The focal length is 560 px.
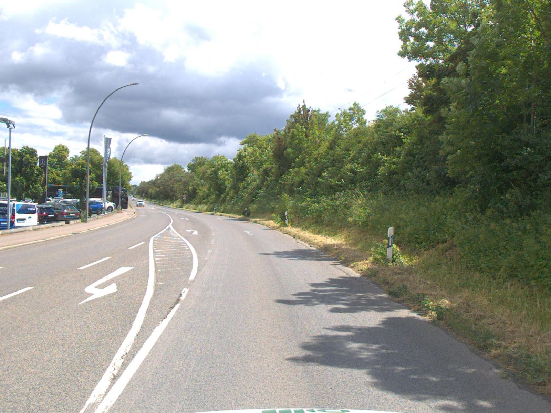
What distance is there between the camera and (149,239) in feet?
79.7

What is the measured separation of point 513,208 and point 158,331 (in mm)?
7531

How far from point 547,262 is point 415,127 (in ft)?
41.9

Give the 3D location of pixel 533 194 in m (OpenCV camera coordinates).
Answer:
(5.06, -0.23, 10.90)

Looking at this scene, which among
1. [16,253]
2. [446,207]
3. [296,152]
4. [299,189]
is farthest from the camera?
[296,152]

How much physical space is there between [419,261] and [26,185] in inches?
1052

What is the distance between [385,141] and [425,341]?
20.0 m

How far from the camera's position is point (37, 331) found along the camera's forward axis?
21.6 ft

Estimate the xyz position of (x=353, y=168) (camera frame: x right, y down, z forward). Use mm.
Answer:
(3965, -1829, 28257)

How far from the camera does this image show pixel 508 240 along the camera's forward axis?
10067mm

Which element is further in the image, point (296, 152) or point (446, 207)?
point (296, 152)

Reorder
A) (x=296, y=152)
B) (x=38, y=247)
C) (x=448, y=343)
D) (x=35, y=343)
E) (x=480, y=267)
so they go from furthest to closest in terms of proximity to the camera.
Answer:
(x=296, y=152)
(x=38, y=247)
(x=480, y=267)
(x=448, y=343)
(x=35, y=343)

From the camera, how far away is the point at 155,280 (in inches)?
434

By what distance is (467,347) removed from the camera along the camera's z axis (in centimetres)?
632

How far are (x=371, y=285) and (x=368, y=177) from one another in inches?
576

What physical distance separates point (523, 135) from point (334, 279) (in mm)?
4509

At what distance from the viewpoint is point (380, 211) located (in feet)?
65.4

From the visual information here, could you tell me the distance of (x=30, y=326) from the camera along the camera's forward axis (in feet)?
22.5

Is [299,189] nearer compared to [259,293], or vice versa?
[259,293]

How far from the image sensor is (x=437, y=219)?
48.1 feet

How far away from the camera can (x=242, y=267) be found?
45.2ft

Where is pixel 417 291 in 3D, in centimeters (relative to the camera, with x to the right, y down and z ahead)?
(233, 134, 916)

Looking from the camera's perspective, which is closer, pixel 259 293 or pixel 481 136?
pixel 259 293
